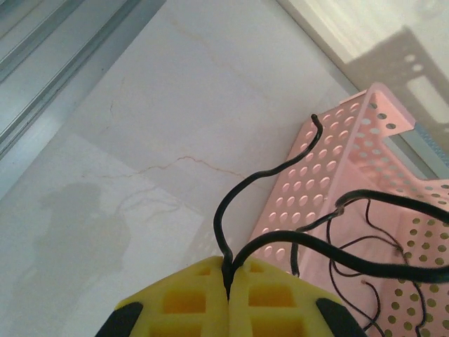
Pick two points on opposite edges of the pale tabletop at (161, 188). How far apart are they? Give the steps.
Actual span ≈ 13.6 cm
Edge pixels: (72, 114), (212, 231)
Span in the image = √((212 − 72)² + (231 − 114)²) = 182 px
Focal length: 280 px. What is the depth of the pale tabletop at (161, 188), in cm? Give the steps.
Depth = focal length × actual span ÷ span in the image = 280 × 13.6 ÷ 182 = 20.9 cm
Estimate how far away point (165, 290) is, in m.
0.069
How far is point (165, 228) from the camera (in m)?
0.212
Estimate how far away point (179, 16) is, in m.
0.235
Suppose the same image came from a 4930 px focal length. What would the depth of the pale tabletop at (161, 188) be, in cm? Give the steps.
Depth = focal length × actual span ÷ span in the image = 4930 × 13.6 ÷ 182 = 368.4 cm
